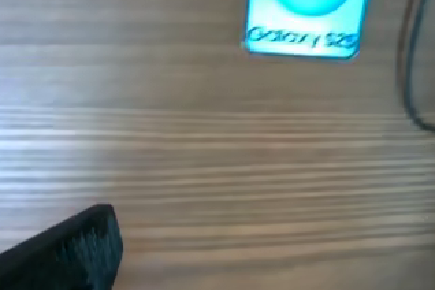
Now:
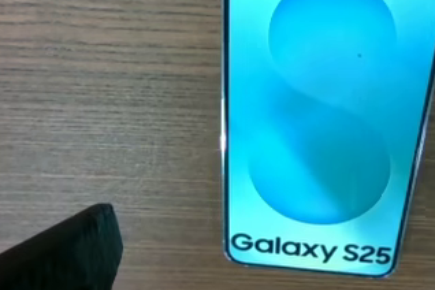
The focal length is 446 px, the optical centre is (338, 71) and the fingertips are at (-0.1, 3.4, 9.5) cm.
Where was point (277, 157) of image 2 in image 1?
out of view
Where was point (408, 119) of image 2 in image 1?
out of view
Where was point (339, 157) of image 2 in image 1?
out of view
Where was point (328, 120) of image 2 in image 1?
out of view
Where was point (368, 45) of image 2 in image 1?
out of view
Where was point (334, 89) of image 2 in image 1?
out of view
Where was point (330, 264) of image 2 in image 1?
[315, 49]
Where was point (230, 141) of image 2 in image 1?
out of view
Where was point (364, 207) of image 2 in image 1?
[339, 2]
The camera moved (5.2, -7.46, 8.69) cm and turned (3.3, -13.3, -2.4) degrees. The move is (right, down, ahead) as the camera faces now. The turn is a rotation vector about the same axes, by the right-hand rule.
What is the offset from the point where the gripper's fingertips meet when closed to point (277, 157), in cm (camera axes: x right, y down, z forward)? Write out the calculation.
In image 1: out of view, so can't triangulate
Depth by eye ≈ 15.8 cm
Right of the camera = (x - centre x) × depth / focal length = (277 - 338) × 15.8 / 446 = -2.2 cm
Down from the camera = (y - centre y) × depth / focal length = (157 - 71) × 15.8 / 446 = 3.0 cm
Offset = (right, down, depth) - fingertips = (-2.2, 3.0, 15.8) - (-0.1, 3.4, 9.5) = (-2.1, -0.4, 6.3) cm
Between the fingers? no
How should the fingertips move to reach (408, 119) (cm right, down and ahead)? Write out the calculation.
In image 1: out of view, so can't triangulate
Depth by eye ≈ 15.2 cm
Right of the camera = (x - centre x) × depth / focal length = (408 - 338) × 15.2 / 446 = 2.4 cm
Down from the camera = (y - centre y) × depth / focal length = (119 - 71) × 15.2 / 446 = 1.6 cm
Offset = (right, down, depth) - fingertips = (2.4, 1.6, 15.2) - (-0.1, 3.4, 9.5) = (2.5, -1.8, 5.7) cm
Between the fingers? no
